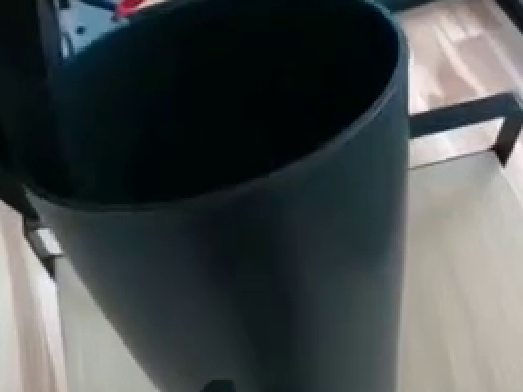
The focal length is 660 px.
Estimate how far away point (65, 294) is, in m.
0.279
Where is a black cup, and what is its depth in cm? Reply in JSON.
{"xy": [225, 201], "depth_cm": 9.9}
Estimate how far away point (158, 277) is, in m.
0.113
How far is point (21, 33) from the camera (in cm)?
10.5
